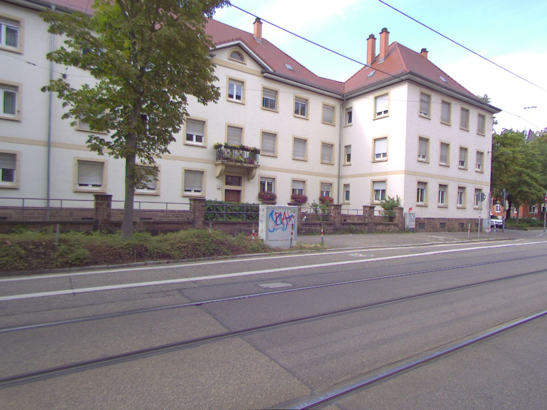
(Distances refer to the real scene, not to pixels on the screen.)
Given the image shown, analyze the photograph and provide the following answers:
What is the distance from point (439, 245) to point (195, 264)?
11121 mm

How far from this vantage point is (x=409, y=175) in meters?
22.8

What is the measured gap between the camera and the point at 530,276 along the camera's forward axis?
783 cm

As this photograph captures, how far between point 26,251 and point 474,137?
101ft

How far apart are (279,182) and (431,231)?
1099 centimetres

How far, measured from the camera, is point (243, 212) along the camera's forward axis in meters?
16.5

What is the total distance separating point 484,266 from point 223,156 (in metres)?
15.3

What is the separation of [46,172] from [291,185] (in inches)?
586

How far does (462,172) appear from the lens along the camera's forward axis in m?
26.7

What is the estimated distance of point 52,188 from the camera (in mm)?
16806

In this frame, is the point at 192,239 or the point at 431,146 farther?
the point at 431,146

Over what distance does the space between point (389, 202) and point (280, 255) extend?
1465 centimetres

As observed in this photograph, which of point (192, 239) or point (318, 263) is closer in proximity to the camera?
point (318, 263)

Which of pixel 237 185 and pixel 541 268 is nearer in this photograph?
pixel 541 268

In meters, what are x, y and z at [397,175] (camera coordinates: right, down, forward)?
(8.47, -1.93, 22.65)

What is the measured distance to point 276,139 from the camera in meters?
23.9

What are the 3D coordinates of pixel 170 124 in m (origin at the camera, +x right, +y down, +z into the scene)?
(-2.93, -2.22, 9.72)

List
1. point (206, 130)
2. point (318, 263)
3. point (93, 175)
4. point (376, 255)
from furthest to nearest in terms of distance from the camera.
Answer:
point (206, 130), point (93, 175), point (376, 255), point (318, 263)

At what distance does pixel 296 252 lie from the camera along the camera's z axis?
11.2 m

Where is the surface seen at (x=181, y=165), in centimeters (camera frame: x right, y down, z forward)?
(-548, -228, 2021)

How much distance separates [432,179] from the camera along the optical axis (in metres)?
24.4

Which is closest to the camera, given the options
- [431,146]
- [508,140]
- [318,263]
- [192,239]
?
[318,263]

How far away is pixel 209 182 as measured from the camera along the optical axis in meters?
21.2
